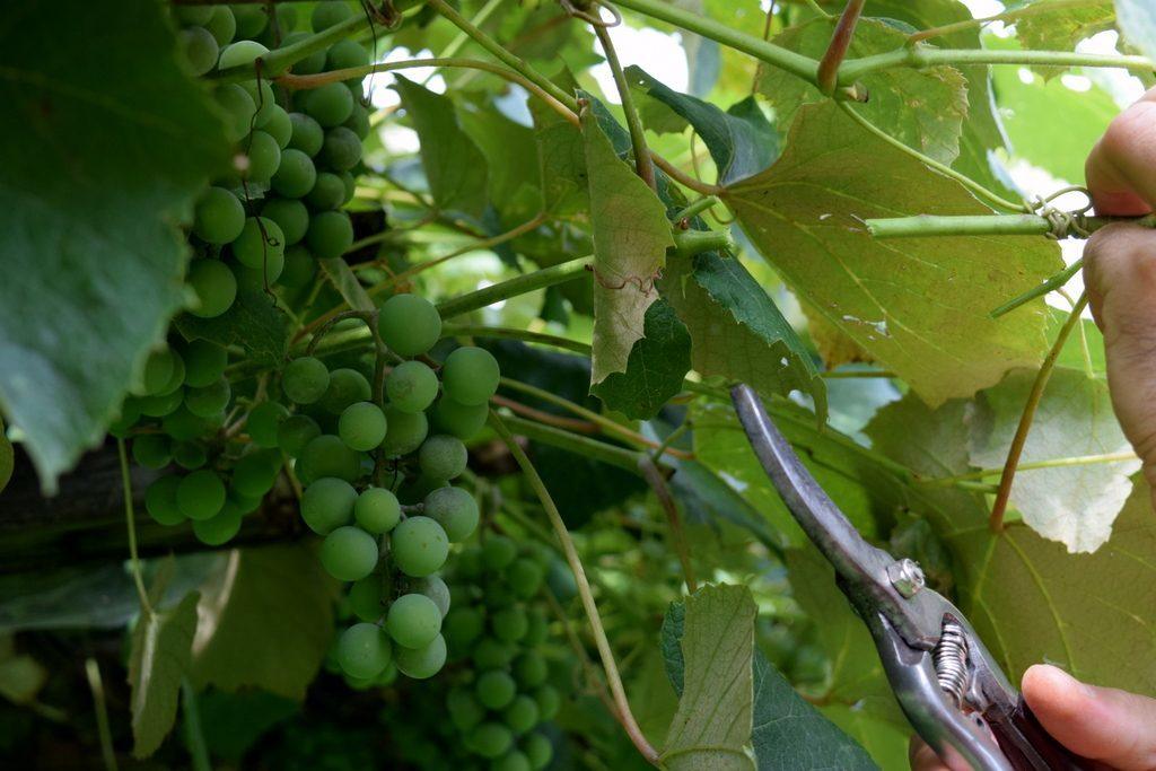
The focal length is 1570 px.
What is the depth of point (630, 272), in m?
0.439
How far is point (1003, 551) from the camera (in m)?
0.554
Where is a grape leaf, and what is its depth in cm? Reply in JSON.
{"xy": [898, 274], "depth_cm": 50.9}
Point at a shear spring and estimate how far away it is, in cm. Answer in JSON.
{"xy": [952, 660], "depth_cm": 47.7}
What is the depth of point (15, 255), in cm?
32.0
